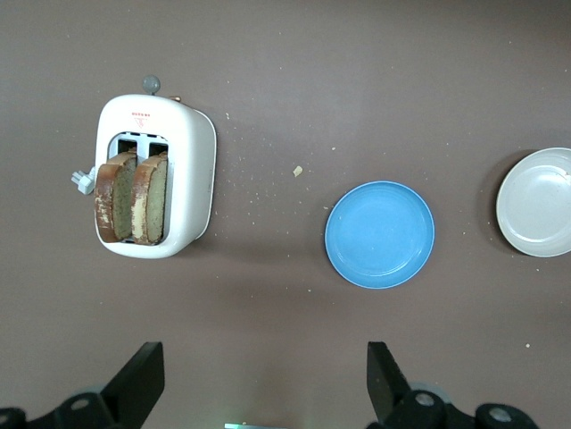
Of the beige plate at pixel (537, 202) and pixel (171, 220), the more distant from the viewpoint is the beige plate at pixel (537, 202).
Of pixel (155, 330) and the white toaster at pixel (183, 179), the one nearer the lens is the white toaster at pixel (183, 179).
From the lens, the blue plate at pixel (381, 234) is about sixty-four centimetres away.
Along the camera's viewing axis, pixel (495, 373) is seventy centimetres out.
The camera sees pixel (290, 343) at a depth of sixty-eight centimetres.
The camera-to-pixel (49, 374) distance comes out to sixty-eight centimetres.
